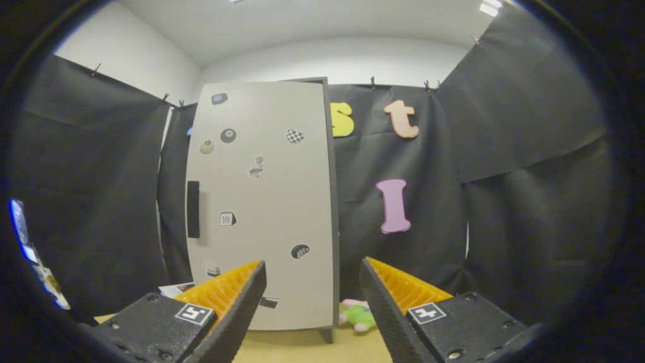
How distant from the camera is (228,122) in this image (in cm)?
45.7

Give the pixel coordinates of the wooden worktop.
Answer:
[334,359]

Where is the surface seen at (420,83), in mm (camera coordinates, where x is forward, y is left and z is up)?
(1088, -665, 749)

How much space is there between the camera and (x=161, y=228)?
0.921 m

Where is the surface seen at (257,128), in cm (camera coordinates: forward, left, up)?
(47.1, 16.1, 15.2)

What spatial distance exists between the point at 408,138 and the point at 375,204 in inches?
17.69

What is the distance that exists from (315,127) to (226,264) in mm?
442

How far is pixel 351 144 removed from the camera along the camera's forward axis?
1079mm

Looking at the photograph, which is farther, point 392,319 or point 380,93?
point 380,93

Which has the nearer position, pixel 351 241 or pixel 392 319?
pixel 392 319

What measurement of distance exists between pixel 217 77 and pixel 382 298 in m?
2.298

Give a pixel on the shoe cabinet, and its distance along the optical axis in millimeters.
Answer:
[265,204], 445 millimeters

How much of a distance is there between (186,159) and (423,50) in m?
2.204

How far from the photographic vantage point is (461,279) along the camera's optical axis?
810 mm

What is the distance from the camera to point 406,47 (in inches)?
53.37

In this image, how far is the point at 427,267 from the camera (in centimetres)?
87.9

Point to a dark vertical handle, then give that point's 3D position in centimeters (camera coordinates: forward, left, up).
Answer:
(193, 209), at (39.3, 29.3, -7.5)

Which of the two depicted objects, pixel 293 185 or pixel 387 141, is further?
pixel 387 141

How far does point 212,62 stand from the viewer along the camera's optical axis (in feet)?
5.687

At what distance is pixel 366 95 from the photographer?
111.6cm
